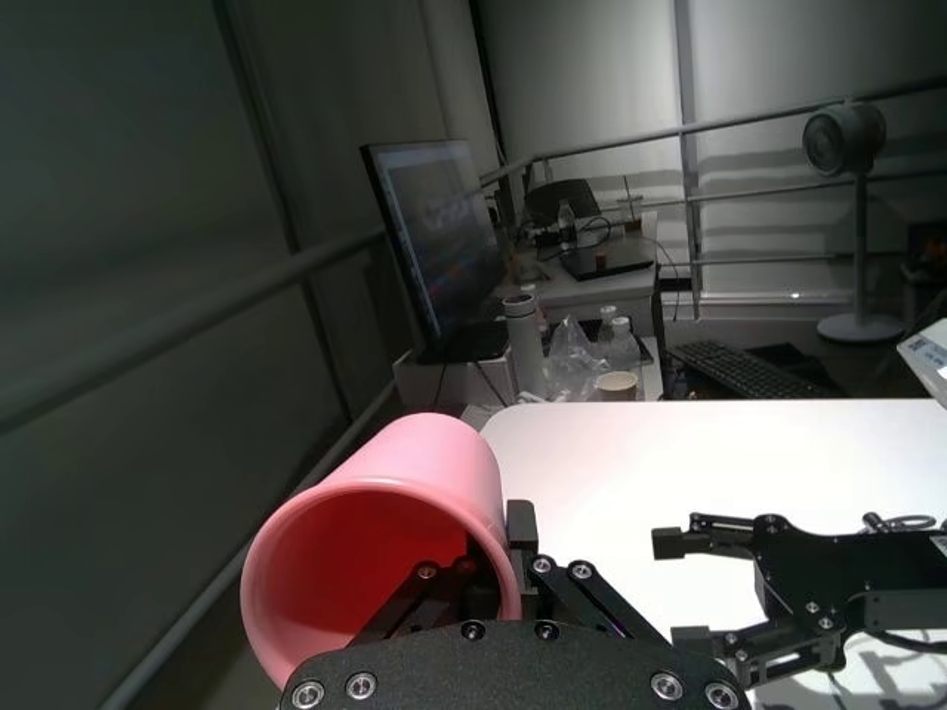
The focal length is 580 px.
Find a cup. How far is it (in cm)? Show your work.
Position in the image: (616, 385)
Endpoints: (595, 386), (637, 386)
Span in pixels = 637 - 595 = 42 px
Real span ≈ 7.2 cm
Depth = focal length · real span / span in pixels = 580 · 7.2 / 42 = 99.4 cm
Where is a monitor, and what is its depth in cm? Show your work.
Position in the image: (425, 184)
Endpoints: (413, 144), (470, 315)
Span in pixels = √((470 - 413)² + (315 - 144)²) = 180 px
Real span ≈ 34.9 cm
Depth = focal length · real span / span in pixels = 580 · 34.9 / 180 = 112.5 cm
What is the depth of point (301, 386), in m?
1.28
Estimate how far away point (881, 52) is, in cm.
232.8
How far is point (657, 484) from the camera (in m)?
0.59
